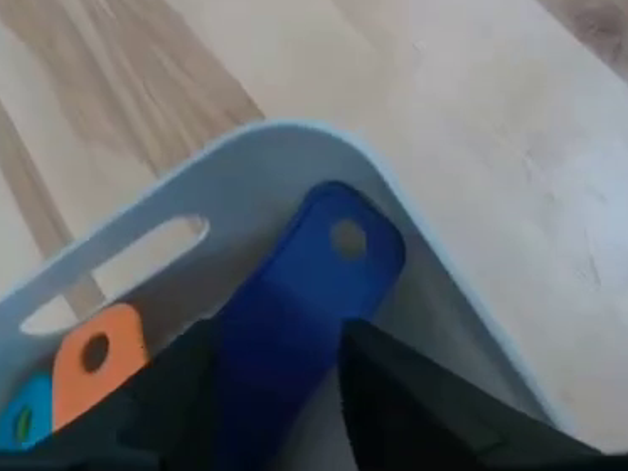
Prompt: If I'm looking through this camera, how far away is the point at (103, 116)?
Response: 8.6 inches

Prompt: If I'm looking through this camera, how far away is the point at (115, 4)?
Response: 8.9 inches

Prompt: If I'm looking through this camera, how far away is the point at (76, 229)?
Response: 8.3 inches

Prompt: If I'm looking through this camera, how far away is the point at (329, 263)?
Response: 4.4 inches

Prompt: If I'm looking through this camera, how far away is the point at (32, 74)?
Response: 9.1 inches

